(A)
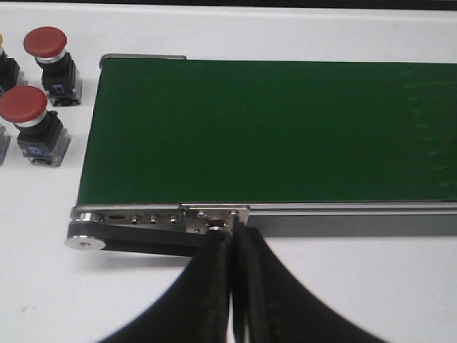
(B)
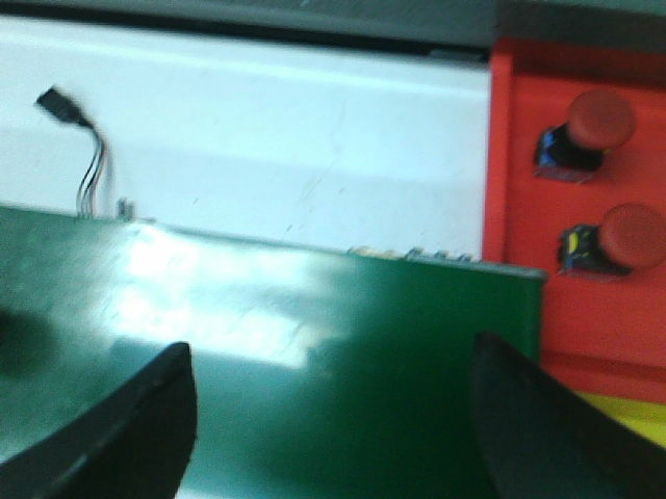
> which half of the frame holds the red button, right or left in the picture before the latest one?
Left
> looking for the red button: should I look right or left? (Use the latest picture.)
Right
